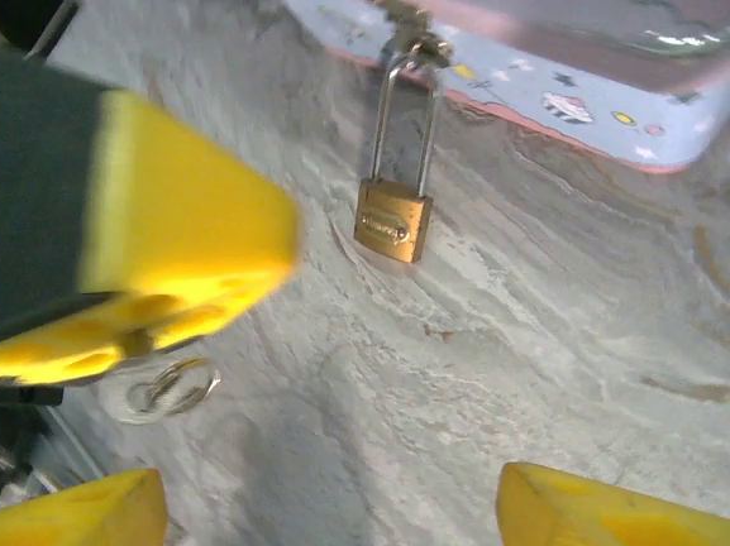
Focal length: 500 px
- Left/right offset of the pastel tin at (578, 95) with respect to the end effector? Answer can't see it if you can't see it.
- Right 7.0 centimeters
